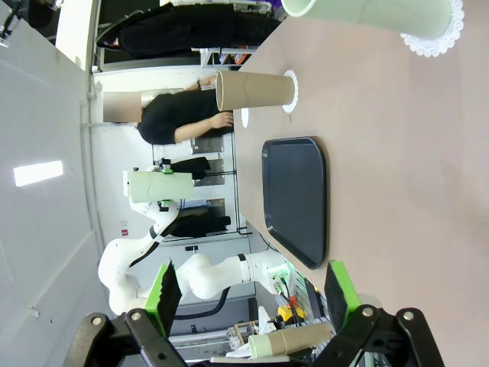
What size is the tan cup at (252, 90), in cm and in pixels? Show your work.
Physical span ≈ 16.8 cm
Opposite edges: (216, 90), (294, 90)
Span in pixels = 294 − 216 = 78 px
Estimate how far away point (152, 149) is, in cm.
405.5
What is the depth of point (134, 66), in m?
3.893
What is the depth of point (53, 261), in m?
2.357
